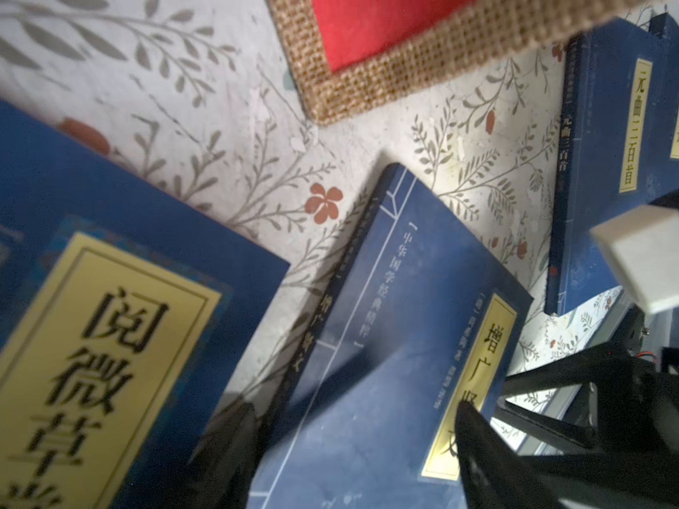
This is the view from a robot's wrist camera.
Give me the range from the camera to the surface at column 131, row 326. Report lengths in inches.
About 2.6 inches.
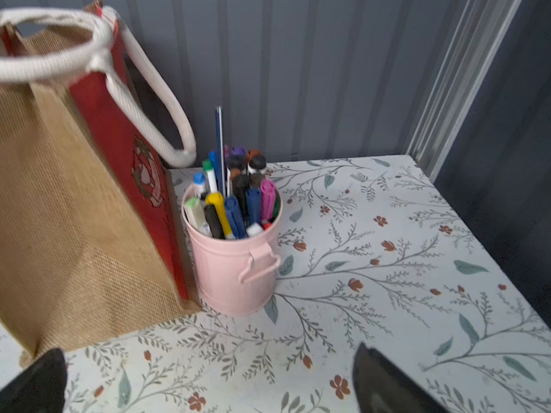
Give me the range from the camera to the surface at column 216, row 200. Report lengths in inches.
About 9.4 inches.
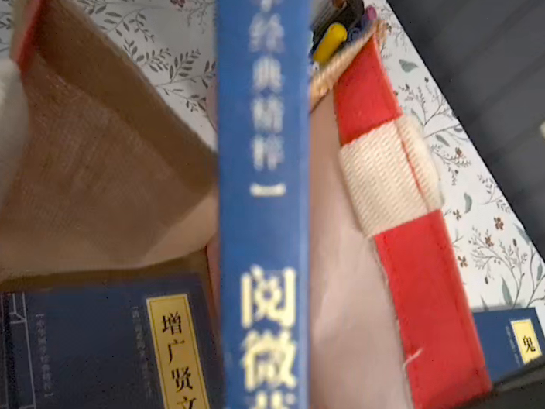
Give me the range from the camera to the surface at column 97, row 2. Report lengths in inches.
About 18.6 inches.
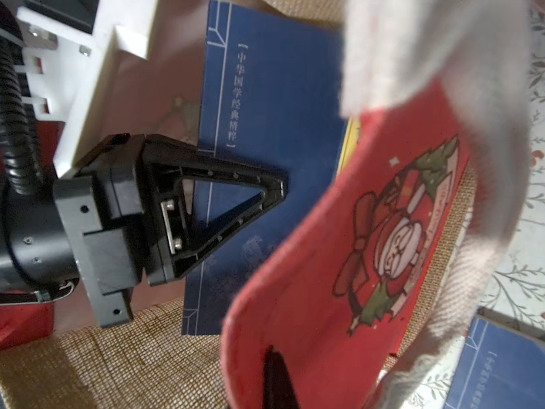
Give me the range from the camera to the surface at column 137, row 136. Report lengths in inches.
About 6.1 inches.
